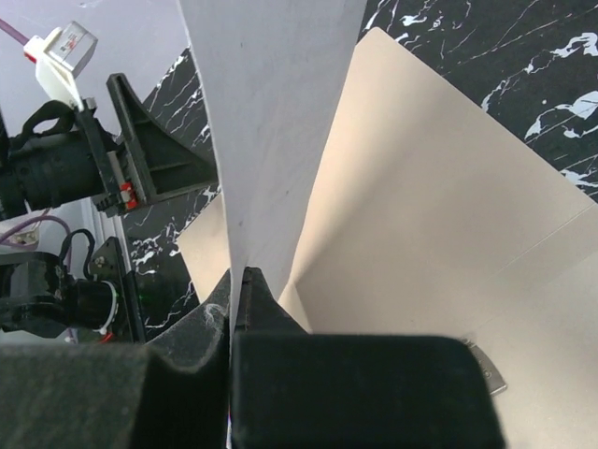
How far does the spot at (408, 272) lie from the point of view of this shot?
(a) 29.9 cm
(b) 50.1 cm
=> a
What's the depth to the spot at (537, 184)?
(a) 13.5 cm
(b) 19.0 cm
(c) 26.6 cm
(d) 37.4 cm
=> c
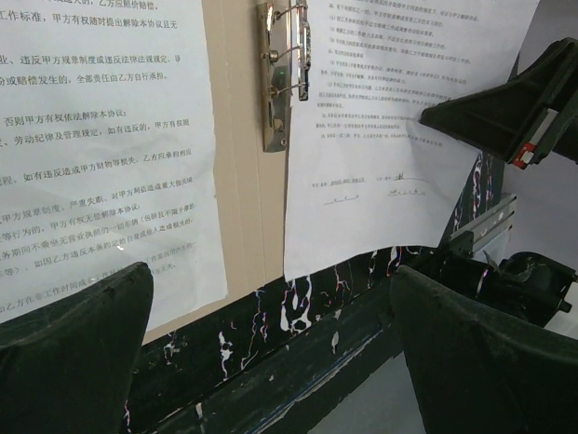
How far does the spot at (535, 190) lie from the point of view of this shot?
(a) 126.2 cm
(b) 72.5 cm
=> b
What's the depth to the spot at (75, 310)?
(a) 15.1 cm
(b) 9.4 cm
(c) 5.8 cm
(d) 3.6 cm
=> b
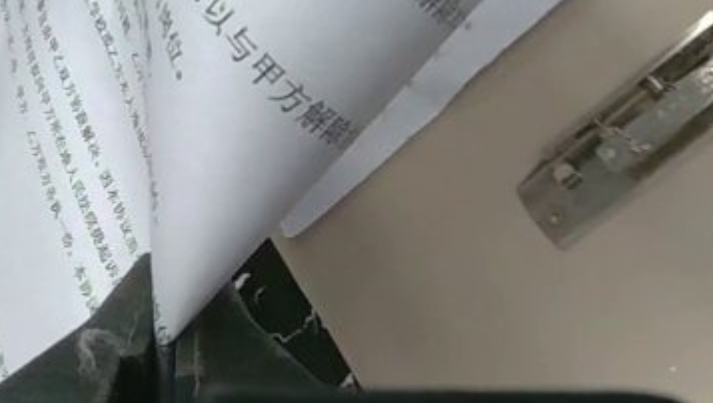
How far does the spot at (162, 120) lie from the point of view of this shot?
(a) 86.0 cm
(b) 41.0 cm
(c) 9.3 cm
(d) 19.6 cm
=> c
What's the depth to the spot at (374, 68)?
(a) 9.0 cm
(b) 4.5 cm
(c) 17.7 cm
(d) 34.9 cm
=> a
